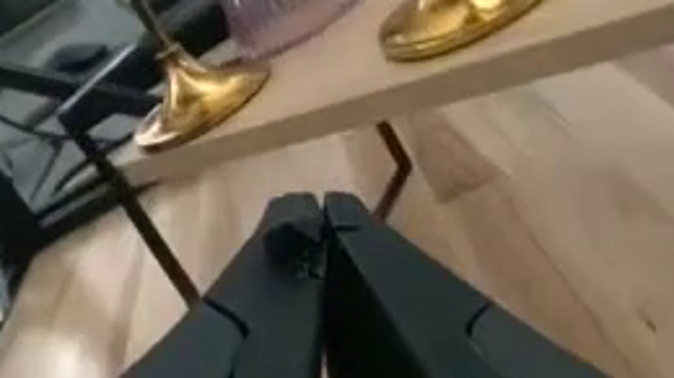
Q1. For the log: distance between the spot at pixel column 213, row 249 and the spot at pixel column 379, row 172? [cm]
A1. about 13.1 cm

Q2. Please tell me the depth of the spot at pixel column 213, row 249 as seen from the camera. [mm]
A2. about 599 mm

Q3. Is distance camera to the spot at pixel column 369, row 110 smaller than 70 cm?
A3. yes

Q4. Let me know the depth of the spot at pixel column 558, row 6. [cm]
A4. about 25.9 cm

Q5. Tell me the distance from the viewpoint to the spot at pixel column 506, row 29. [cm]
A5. about 26.4 cm

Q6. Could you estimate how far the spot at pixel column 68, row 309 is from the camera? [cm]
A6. about 65.1 cm

